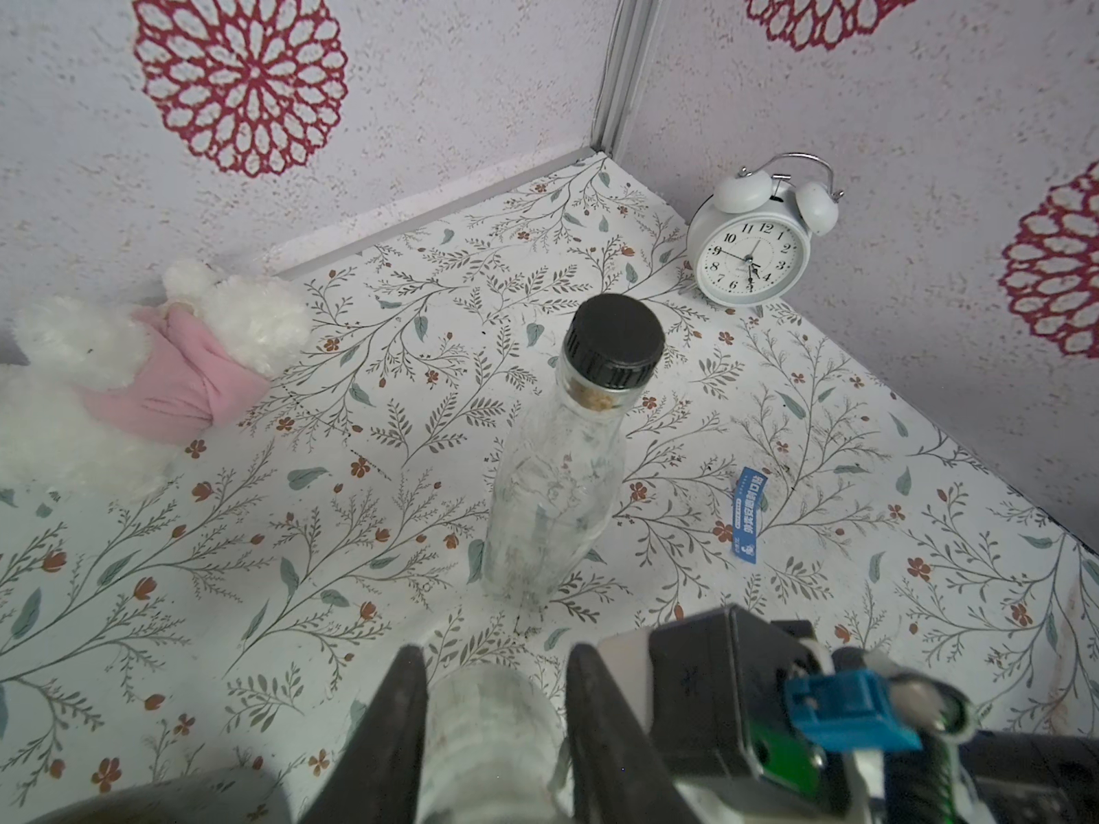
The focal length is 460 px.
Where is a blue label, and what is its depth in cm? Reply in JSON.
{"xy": [749, 493], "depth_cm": 40.3}
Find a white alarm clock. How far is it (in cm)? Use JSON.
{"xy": [757, 221], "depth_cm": 44.1}
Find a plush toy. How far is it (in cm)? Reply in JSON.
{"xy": [80, 421], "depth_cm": 30.2}
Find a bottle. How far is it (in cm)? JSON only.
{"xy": [565, 450], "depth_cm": 18.2}
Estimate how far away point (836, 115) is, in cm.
46.5
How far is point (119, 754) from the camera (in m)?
0.287
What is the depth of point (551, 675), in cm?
32.4
